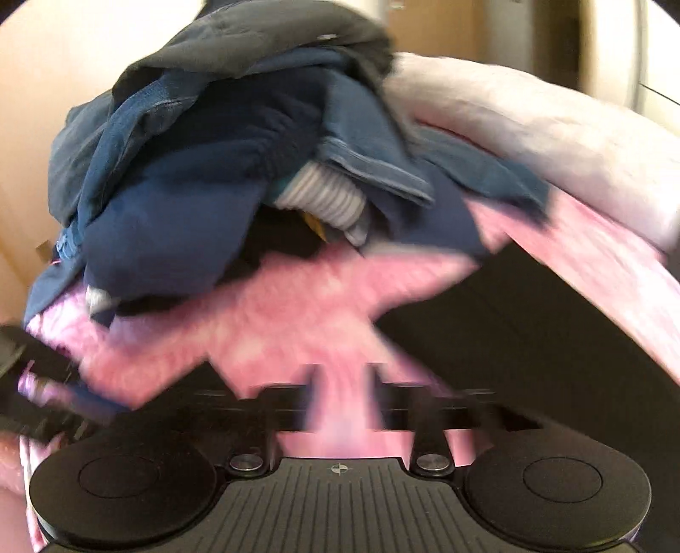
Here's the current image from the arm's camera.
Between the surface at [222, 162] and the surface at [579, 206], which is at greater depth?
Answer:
The surface at [579, 206]
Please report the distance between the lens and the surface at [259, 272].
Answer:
About 0.299m
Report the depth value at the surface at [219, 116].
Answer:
About 0.208m
